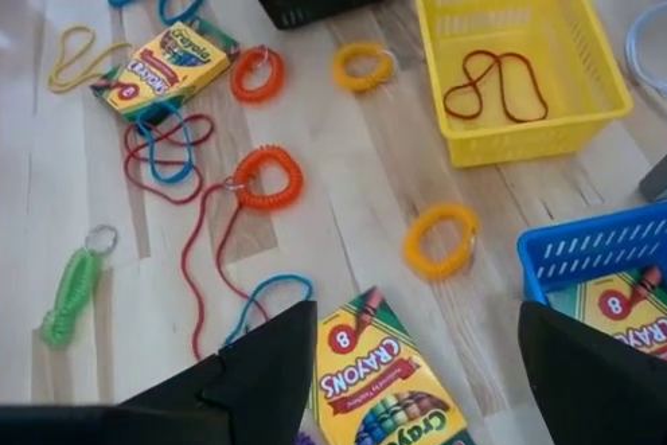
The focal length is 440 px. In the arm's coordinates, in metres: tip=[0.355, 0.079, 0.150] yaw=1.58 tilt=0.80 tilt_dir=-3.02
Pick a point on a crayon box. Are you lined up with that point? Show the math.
Crayon box: at (383, 395)
Where the gripper would land if it went straight down: (423, 391)
Gap right in the picture: about -0.023 m
Gap up in the picture: about -0.003 m
Picture right, in the arm's axes = (cos(yaw), sin(yaw)) = (cos(1.58), sin(1.58)) = (-0.009, 1.000)
Picture up, in the arm's axes = (-sin(yaw), cos(yaw)) = (-1.000, -0.009)
Move = gap right * picture right + gap up * picture up = -0.023 * (-0.009, 1.000) + (-0.003) * (-1.000, -0.009) = (0.003, -0.023) m
Goal = tip + move = (0.355, 0.079) + (0.003, -0.023) = (0.358, 0.056) m
Distance to move = sqrt(0.003^2 + (-0.023)^2) = 0.023 m
Lined up (within 0.02 m)? 0.023 >= 0.02, so no
